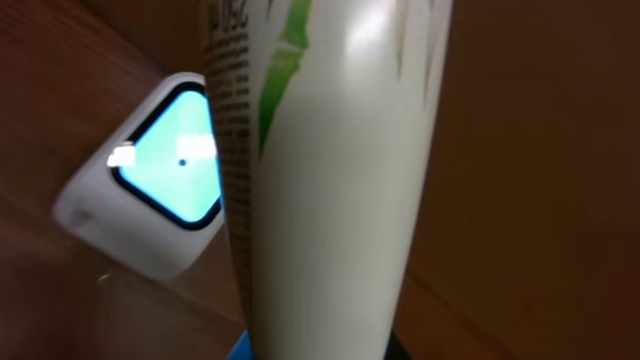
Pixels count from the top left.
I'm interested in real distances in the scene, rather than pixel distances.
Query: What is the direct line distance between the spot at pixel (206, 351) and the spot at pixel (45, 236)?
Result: The actual distance between the spot at pixel (206, 351) and the spot at pixel (45, 236) is close to 0.139 m.
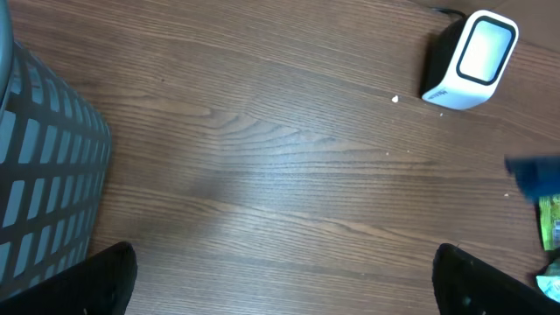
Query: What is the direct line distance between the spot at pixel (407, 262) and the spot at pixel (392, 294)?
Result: The actual distance between the spot at pixel (407, 262) and the spot at pixel (392, 294) is close to 0.054 m.
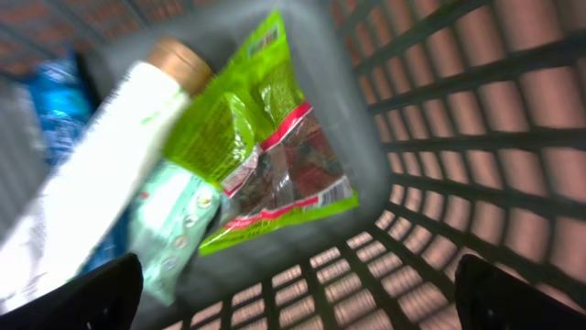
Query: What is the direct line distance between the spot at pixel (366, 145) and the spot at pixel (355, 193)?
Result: The actual distance between the spot at pixel (366, 145) and the spot at pixel (355, 193) is close to 0.046 m.
